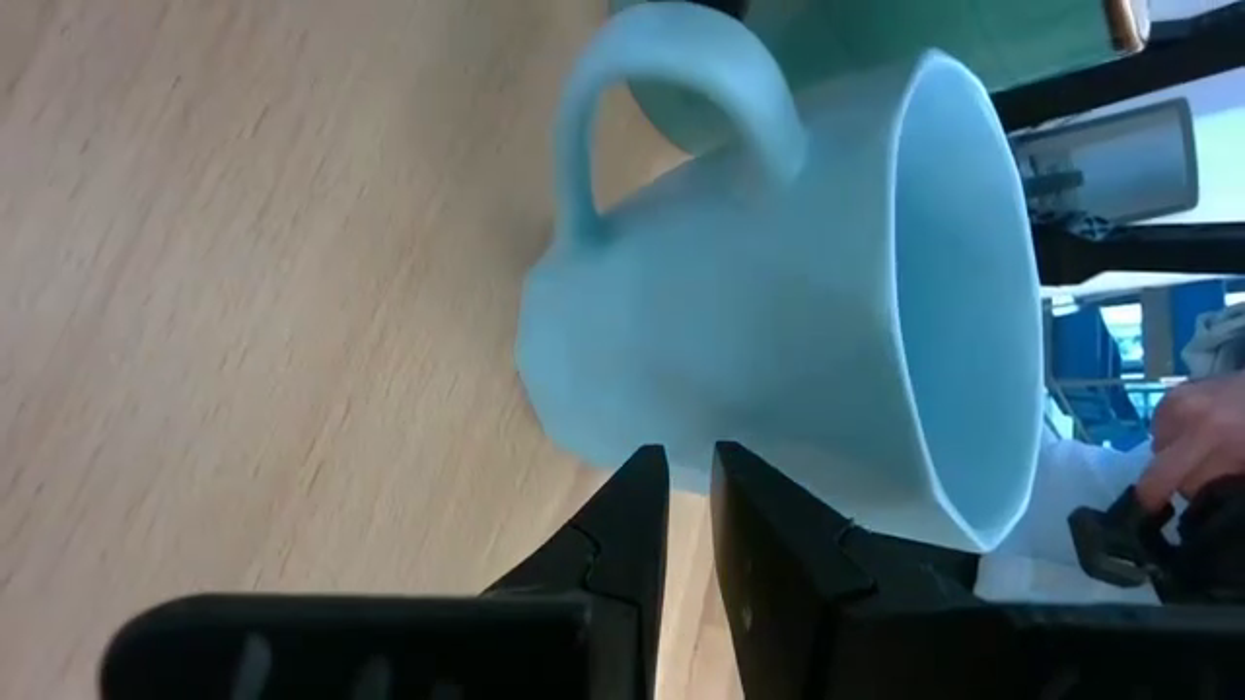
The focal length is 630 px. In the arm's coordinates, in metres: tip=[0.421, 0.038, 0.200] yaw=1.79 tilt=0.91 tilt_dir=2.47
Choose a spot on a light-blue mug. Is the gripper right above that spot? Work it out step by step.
Light-blue mug: pixel (788, 310)
Where the gripper would land: (491, 465)
Error right in the image ≈ 0.007 m
Error up in the image ≈ 0.025 m
Image right, in the arm's axes = (cos(yaw), sin(yaw)) = (cos(1.79), sin(1.79)) = (-0.217, 0.976)
Image up, in the arm's axes = (-sin(yaw), cos(yaw)) = (-0.976, -0.217)
Move = error right × image right + error up × image up = 0.007 × (-0.217, 0.976) + 0.025 × (-0.976, -0.217) = (-0.026, 0.001) m
New position = tip + move = (0.421, 0.038) + (-0.026, 0.001) = (0.395, 0.039) m
Length of the move = √((-0.026)² + 0.001²) = 0.026 m
Lined up (within 0.02 m)? 0.026 ≥ 0.02, so no
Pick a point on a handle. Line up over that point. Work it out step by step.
Handle: pixel (672, 41)
Where the gripper would land: (491, 465)
Error right in the image ≈ -0.017 m, ignoring height (the point only appears right of the landing spot because of the viewpoint)
Error up in the image ≈ 0.065 m
Image right, in the arm's axes = (cos(yaw), sin(yaw)) = (cos(1.79), sin(1.79)) = (-0.217, 0.976)
Image up, in the arm's axes = (-sin(yaw), cos(yaw)) = (-0.976, -0.217)
Move = error right × image right + error up × image up = -0.017 × (-0.217, 0.976) + 0.065 × (-0.976, -0.217) = (-0.060, -0.031) m
New position = tip + move = (0.421, 0.038) + (-0.060, -0.031) = (0.361, 0.007) m
Length of the move = √((-0.060)² + (-0.031)²) = 0.068 m
Lined up before moving (within 0.02 m)? 0.068 ≥ 0.02, so no
